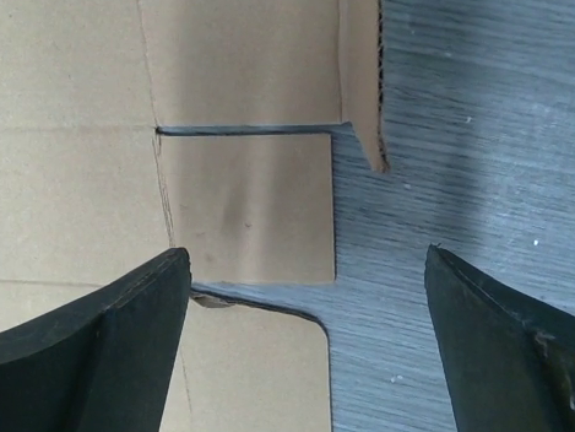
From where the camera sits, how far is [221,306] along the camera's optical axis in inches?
7.20

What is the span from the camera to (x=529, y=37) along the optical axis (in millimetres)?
128

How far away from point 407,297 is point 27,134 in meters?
0.144

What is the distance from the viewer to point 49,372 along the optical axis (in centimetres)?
7.5

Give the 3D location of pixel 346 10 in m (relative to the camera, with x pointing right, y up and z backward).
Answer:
(0.017, 0.058, -0.133)

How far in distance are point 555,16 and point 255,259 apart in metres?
0.119

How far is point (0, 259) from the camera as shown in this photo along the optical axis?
0.195 m

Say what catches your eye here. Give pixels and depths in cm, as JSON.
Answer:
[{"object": "main sheet", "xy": [34, 58], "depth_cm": 15.8}]

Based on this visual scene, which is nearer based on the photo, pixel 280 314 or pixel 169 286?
pixel 169 286

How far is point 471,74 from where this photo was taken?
0.135 metres

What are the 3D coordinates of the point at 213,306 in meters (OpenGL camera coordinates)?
(-0.027, -0.034, -0.184)

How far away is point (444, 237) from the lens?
0.511 ft

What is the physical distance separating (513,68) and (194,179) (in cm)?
10.5

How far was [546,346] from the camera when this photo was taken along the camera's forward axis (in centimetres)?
7.3

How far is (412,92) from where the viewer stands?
0.140 meters

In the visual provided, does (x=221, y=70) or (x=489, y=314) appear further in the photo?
(x=221, y=70)

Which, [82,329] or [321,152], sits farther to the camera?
[321,152]

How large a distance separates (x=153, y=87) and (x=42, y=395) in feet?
0.349
